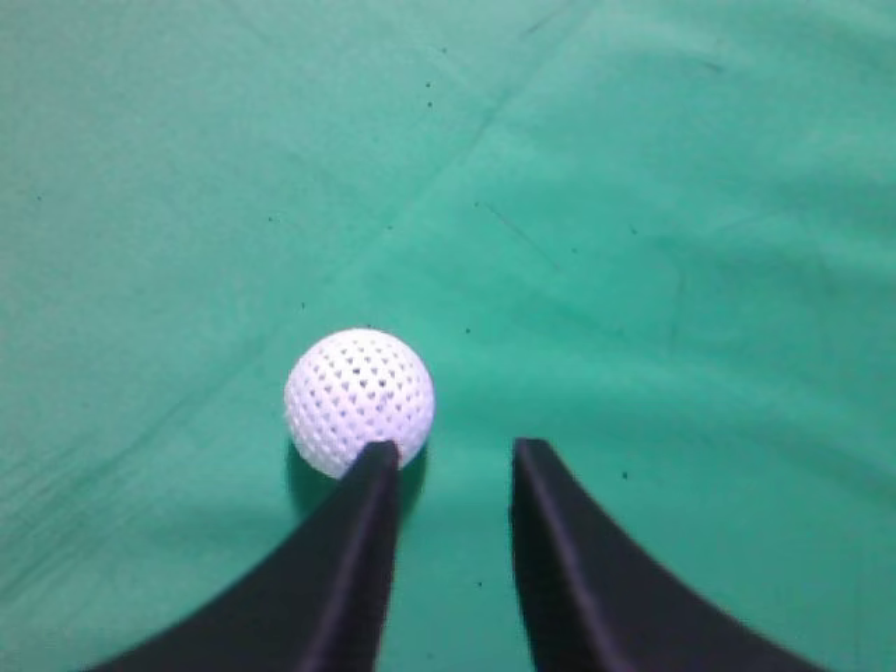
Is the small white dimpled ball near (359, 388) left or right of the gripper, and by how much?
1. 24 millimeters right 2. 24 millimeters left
2
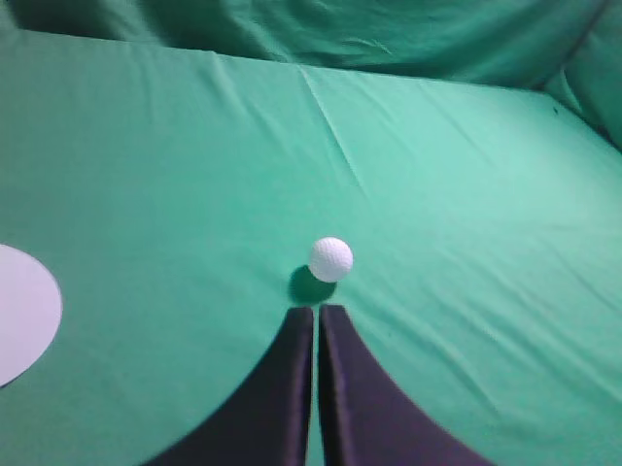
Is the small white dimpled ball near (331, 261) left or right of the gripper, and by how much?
14 millimeters right
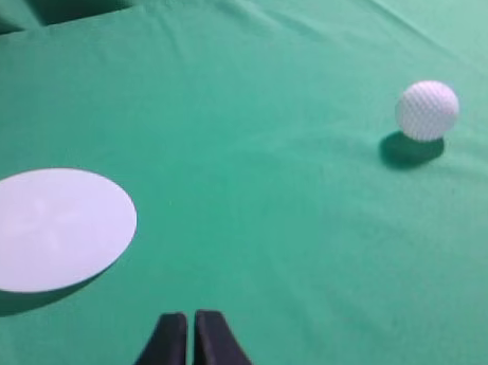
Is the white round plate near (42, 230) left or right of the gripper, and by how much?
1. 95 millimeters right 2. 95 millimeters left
2
